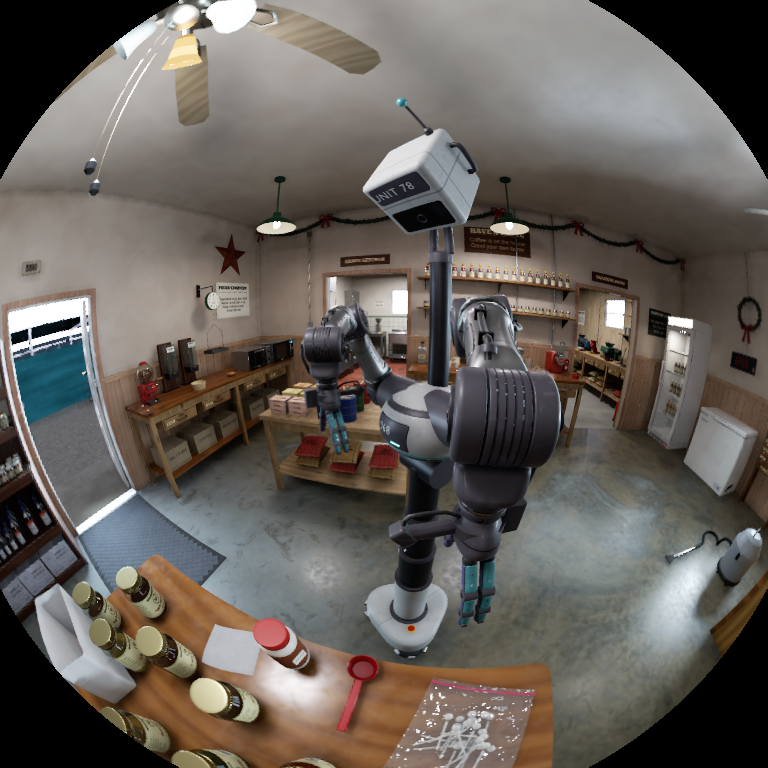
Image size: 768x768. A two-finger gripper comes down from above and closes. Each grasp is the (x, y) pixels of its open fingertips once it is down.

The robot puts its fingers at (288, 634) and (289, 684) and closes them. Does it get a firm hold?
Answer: No

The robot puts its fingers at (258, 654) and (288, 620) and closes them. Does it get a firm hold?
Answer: Yes

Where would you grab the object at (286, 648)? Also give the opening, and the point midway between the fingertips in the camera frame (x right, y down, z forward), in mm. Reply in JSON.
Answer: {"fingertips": [[259, 653], [296, 627]], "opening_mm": 79, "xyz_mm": [-159, 385, 233]}

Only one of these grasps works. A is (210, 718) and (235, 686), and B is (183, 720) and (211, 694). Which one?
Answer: A

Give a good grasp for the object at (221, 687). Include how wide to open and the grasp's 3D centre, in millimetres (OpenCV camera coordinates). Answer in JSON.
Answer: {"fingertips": [[214, 720], [222, 678]], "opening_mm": 81, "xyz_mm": [-231, 440, 107]}

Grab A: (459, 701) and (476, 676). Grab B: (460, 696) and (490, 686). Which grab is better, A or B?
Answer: A

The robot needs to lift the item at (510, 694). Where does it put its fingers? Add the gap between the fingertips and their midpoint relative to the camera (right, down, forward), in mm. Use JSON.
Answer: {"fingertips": [[471, 704], [479, 678]], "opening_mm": 55, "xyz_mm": [152, 509, 191]}

